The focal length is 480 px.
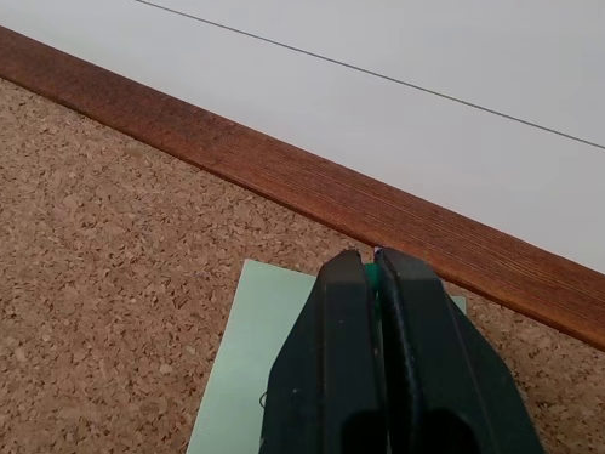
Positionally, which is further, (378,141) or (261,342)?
(378,141)

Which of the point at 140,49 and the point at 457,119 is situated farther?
the point at 140,49

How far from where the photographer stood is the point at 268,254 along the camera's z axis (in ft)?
0.373

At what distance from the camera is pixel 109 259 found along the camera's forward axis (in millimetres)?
113

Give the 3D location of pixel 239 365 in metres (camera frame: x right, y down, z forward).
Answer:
(-0.013, 0.028, 0.098)

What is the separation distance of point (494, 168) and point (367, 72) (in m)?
0.060

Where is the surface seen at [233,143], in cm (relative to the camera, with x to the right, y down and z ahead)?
(-1.9, -2.3, 13.2)

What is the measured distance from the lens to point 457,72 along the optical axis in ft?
0.576

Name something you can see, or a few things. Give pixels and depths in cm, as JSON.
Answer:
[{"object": "green note", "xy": [247, 418], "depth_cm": 9.2}]

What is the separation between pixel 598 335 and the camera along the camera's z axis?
0.329 feet

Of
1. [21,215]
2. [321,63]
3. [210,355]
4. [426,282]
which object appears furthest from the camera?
[321,63]

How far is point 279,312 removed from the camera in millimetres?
104

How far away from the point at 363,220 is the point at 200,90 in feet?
0.286

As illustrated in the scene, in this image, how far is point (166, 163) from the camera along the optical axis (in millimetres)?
130

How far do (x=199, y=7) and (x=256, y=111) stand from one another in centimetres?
6.8

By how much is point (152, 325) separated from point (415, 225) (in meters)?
0.065

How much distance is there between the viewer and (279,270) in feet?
0.362

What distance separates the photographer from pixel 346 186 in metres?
0.123
